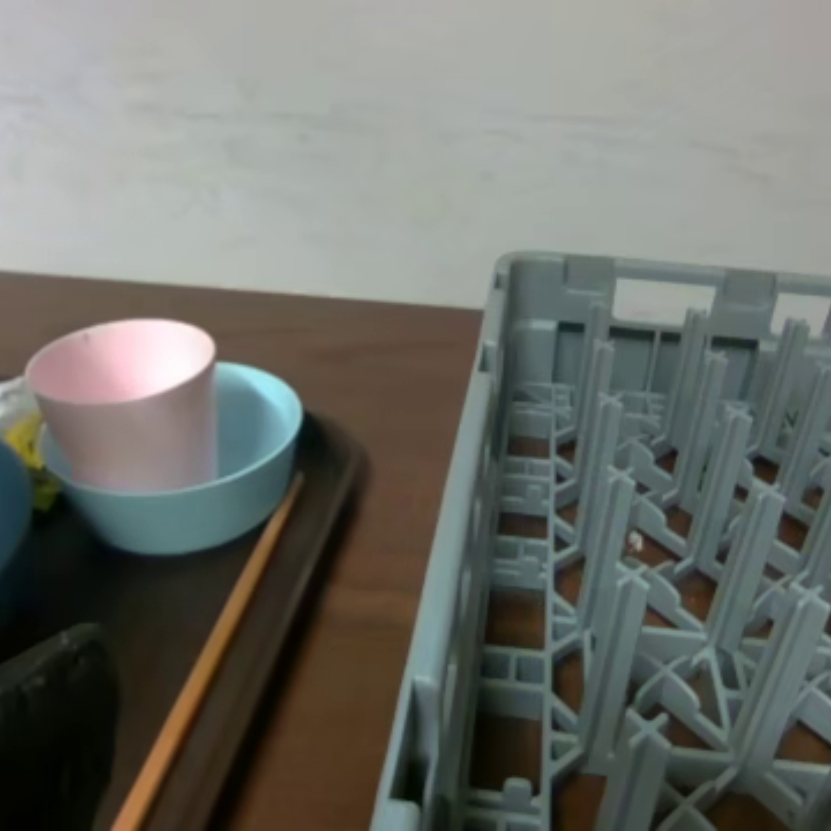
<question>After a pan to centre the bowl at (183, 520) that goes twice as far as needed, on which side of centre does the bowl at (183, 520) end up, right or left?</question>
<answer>right</answer>
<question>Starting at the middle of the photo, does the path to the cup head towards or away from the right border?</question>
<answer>away from</answer>
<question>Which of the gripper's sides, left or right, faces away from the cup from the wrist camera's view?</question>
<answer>right</answer>
